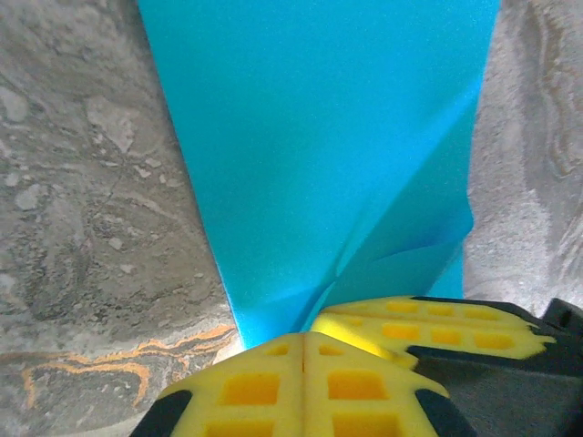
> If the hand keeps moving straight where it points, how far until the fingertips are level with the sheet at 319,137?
Looks like 2.6 cm.
